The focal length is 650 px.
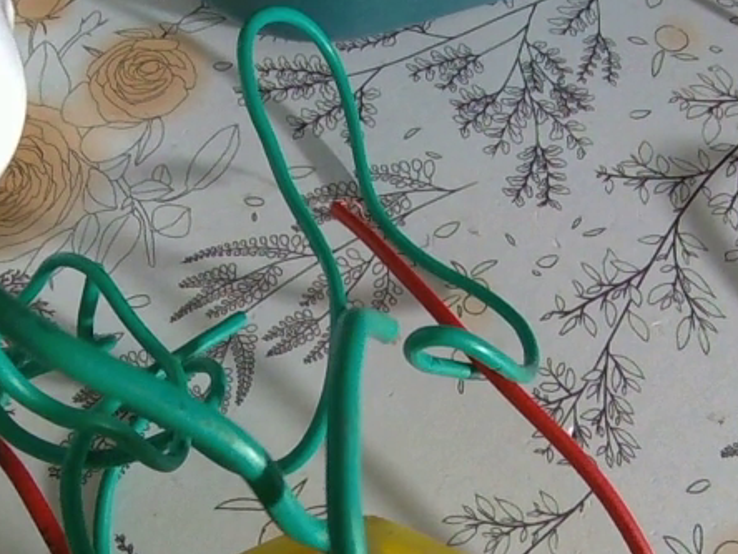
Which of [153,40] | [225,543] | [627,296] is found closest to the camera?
[225,543]

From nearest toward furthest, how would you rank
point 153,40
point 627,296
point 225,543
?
point 225,543 → point 627,296 → point 153,40

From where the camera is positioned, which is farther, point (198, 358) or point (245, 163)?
point (245, 163)

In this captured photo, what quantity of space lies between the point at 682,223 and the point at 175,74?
5.02 inches

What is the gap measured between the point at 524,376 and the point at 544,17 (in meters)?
0.102

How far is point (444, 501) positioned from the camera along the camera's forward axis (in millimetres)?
125

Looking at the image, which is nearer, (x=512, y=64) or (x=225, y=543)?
(x=225, y=543)

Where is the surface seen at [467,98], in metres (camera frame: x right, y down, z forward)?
(0.024, -0.044, 0.165)

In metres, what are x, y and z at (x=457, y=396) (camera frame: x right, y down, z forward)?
(0.018, 0.025, 0.134)

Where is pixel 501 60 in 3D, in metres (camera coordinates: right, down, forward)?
(0.034, -0.055, 0.171)

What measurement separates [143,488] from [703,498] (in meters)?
0.111

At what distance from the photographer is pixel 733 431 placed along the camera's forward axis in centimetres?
13.5

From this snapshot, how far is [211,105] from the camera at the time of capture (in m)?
0.159

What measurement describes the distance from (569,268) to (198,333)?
0.272 feet

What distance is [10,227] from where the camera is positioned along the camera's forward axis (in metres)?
0.142

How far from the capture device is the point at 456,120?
16.2 cm

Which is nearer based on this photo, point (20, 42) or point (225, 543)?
point (225, 543)

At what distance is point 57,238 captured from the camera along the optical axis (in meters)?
0.142

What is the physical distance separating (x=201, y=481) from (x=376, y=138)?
3.48 inches

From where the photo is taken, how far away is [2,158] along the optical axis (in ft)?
0.447

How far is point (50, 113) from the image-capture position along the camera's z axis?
155 millimetres

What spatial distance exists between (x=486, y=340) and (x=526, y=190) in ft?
0.129

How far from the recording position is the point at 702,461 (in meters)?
0.132
